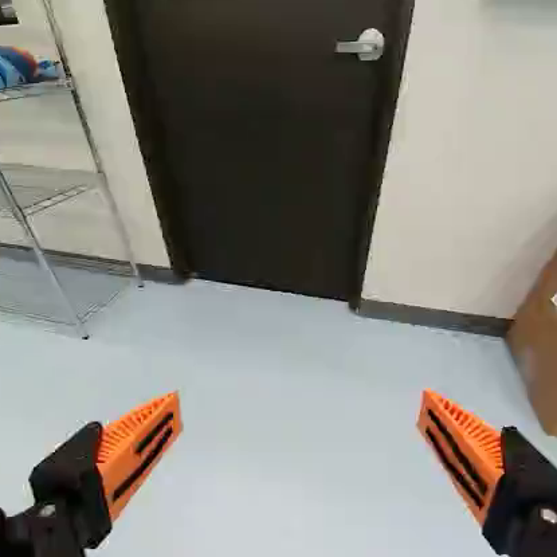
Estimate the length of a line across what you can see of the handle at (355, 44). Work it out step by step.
True size ≈ 14.3 cm
Edges: (336, 44), (384, 44)
Size in pixels = 384 - 336 = 48 px
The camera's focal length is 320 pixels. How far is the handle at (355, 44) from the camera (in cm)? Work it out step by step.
Distance = focal length * true size / size in pixels = 320 * 14.3 / 48 = 95.3 cm
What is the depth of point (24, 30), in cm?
106.3
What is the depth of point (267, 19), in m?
0.982
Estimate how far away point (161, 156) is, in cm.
131.7
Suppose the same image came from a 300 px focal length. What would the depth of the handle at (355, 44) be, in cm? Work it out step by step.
Distance = focal length * true size / size in pixels = 300 * 14.3 / 48 = 89.4 cm
